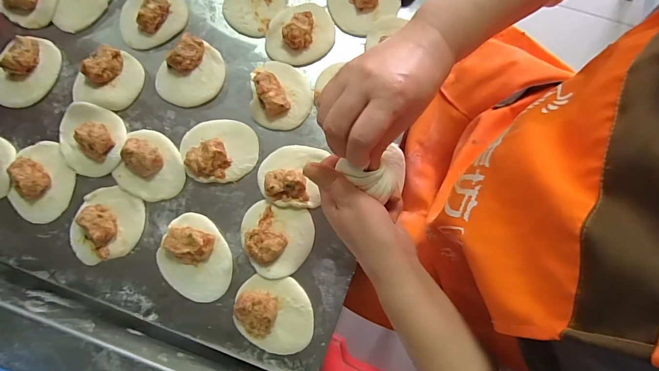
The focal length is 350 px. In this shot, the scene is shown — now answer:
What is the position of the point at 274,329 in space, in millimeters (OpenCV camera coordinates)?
(-64, 166, 407)

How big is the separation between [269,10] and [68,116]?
0.30 m

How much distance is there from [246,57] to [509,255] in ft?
1.30

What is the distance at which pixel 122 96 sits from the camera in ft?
1.51

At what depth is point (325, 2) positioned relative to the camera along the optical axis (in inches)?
19.69

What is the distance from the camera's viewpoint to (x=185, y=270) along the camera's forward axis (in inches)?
16.50

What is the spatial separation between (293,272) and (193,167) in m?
0.17

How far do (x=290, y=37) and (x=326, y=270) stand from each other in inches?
11.66

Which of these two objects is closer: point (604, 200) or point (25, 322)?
point (604, 200)

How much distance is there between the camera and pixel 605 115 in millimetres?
234

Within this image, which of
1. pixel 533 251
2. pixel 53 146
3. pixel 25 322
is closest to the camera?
pixel 533 251

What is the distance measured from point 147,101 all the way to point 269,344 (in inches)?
13.68

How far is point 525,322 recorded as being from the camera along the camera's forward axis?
23.6 centimetres

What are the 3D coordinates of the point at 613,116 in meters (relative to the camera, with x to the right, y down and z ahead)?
(0.183, -0.044, 0.228)

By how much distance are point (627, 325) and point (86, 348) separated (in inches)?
17.98

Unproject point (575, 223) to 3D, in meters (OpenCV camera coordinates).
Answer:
(0.148, 0.023, 0.213)

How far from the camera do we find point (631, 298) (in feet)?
0.58

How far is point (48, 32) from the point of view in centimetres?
48.1

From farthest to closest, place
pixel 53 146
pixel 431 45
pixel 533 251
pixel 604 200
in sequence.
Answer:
1. pixel 53 146
2. pixel 431 45
3. pixel 533 251
4. pixel 604 200

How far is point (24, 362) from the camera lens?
369 millimetres

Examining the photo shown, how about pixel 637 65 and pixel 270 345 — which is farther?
pixel 270 345

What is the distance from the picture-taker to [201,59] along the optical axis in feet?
1.54

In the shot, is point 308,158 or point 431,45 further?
point 308,158
